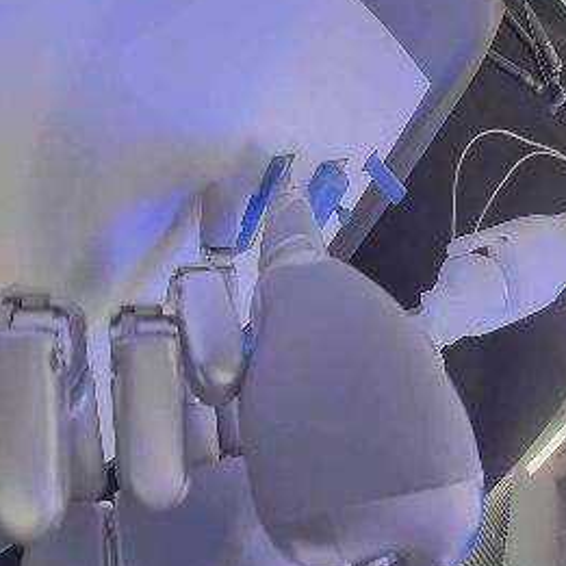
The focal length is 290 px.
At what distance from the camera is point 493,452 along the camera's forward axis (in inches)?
35.33

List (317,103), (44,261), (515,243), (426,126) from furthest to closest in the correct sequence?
(426,126) > (515,243) > (317,103) > (44,261)

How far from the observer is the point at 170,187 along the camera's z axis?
103mm

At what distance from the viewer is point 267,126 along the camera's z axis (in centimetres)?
12.4

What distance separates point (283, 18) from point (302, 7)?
0.010 metres

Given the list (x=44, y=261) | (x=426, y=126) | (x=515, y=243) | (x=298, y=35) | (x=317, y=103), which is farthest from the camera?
(x=426, y=126)

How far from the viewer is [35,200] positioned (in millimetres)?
61

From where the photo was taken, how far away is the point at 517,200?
57.9cm

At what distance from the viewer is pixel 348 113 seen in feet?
0.578

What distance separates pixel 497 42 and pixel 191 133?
78.1 centimetres

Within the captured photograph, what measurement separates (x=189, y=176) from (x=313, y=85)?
0.070 m

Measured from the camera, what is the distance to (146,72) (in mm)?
66

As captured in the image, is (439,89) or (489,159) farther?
(489,159)

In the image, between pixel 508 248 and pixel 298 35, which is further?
pixel 508 248

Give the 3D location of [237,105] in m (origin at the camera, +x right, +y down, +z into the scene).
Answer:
(-0.017, -0.054, 0.102)

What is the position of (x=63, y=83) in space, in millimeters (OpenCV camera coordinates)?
(-51, -38, 50)

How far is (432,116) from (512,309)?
27.3 cm

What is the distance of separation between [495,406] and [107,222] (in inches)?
47.18

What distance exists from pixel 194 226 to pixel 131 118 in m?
0.062

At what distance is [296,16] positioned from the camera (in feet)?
0.303

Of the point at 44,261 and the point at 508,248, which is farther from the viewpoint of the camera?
the point at 508,248

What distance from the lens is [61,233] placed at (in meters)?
0.075

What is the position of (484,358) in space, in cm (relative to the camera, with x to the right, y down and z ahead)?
(69.0, 20.6, 86.0)
